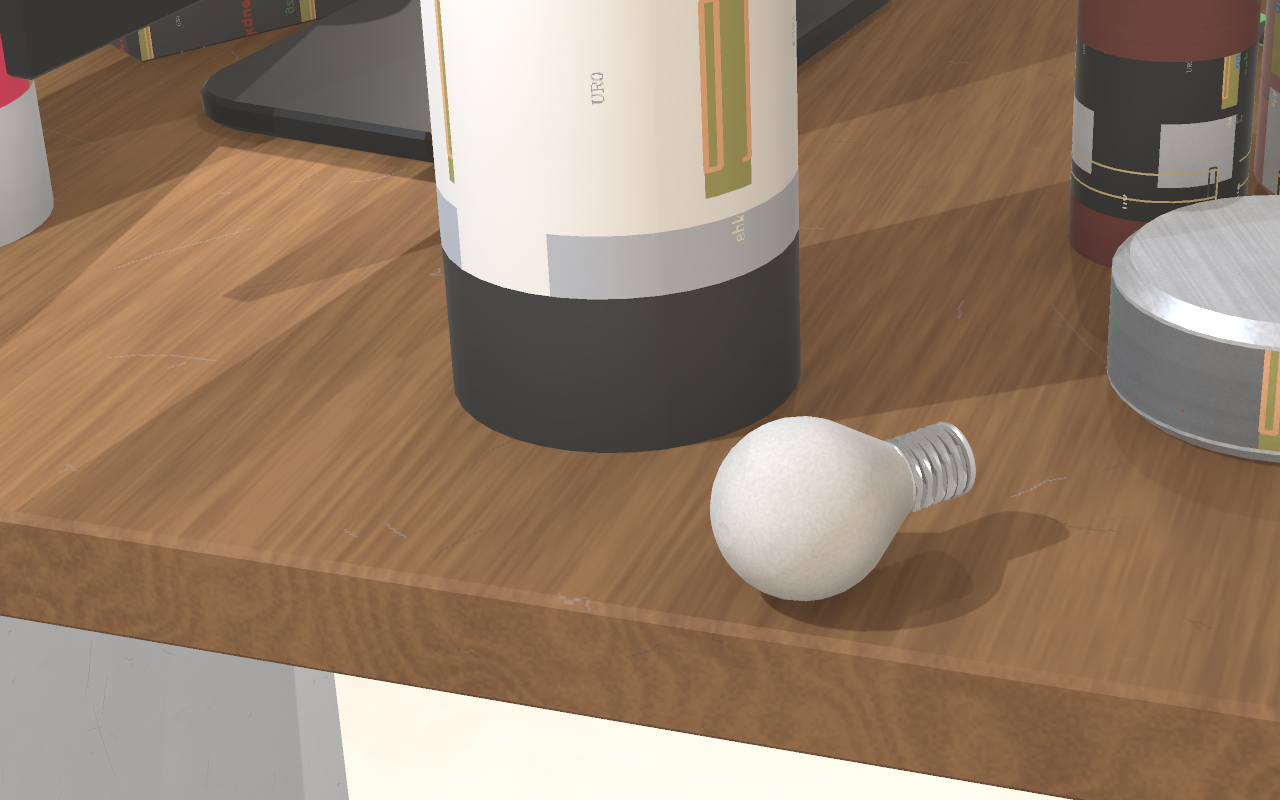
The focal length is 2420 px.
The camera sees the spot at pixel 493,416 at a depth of 58 centimeters.
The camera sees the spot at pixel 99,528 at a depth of 55 centimeters.
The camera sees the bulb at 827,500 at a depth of 49 centimeters.
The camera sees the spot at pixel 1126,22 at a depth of 62 centimeters.
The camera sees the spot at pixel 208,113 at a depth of 79 centimeters.
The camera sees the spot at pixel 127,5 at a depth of 63 centimeters.
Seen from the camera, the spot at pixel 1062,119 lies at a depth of 76 centimeters.
